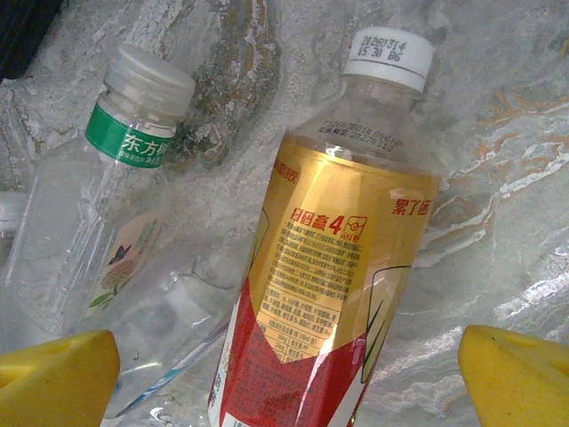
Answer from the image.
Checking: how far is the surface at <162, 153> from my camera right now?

Relative to the camera, the surface at <162, 153> sits at a depth of 18.3 centimetres.

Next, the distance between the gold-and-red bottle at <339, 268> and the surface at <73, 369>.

The 3D distance between the gold-and-red bottle at <339, 268> and the surface at <73, 369> comes to 8.0 centimetres.

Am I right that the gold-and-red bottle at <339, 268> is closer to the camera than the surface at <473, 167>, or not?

yes

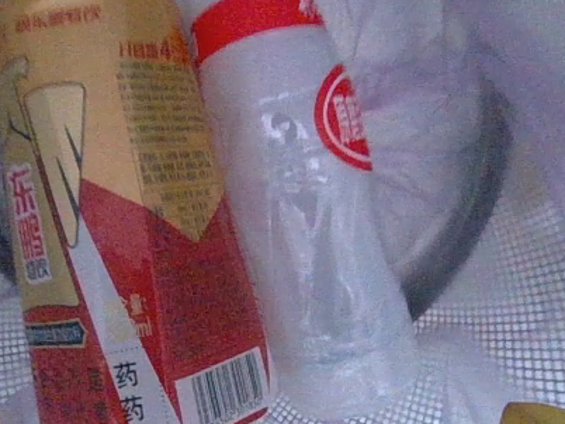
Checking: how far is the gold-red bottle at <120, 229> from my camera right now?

Relative to the camera, the gold-red bottle at <120, 229> sits at a depth of 14.6 centimetres.

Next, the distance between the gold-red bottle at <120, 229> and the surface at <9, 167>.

The 3D distance between the gold-red bottle at <120, 229> and the surface at <9, 167> comes to 4.2 centimetres.

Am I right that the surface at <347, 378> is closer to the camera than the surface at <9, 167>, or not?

no

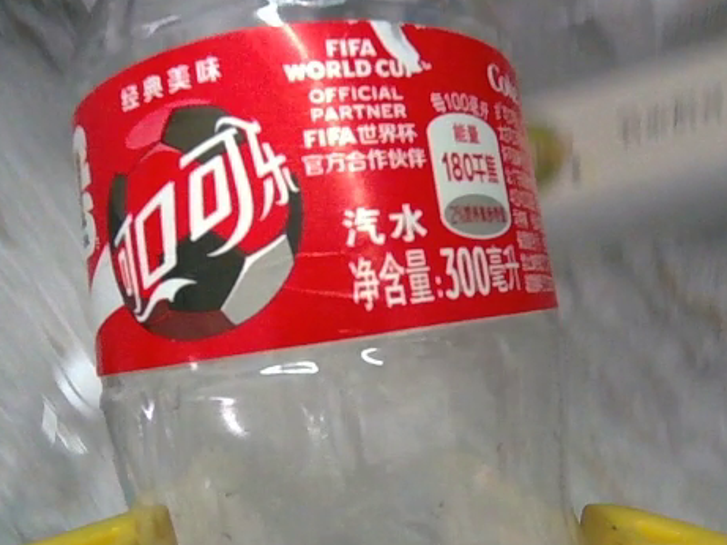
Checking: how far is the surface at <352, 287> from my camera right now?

Relative to the camera, the surface at <352, 287> sits at a depth of 7.1 centimetres.

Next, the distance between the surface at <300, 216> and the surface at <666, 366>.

The 3D distance between the surface at <300, 216> and the surface at <666, 366> comes to 20.1 centimetres.

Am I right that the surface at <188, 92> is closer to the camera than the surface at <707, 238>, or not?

yes

